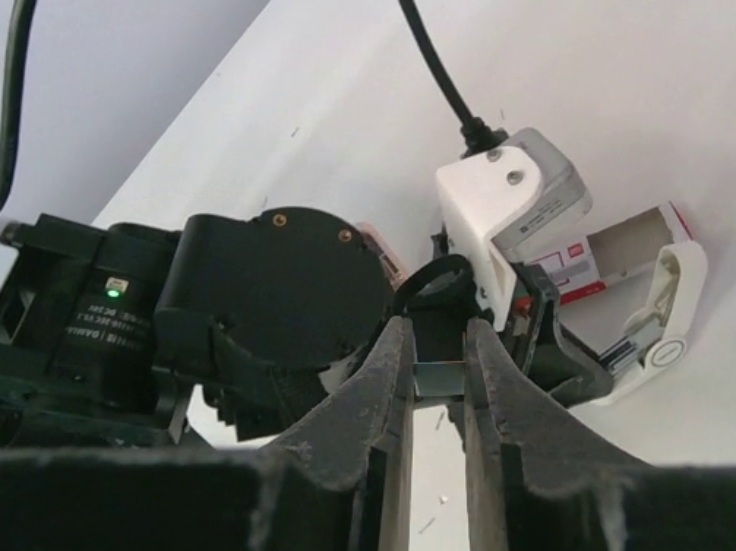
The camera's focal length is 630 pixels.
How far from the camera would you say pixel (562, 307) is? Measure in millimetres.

approximately 399 millimetres

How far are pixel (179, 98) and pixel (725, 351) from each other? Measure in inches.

approximately 29.7 inches

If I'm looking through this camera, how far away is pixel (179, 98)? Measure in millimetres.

approximately 869 millimetres

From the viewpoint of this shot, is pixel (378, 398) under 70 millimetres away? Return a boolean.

false

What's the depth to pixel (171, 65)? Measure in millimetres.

approximately 849 millimetres

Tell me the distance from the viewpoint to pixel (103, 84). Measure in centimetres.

approximately 80.7 centimetres

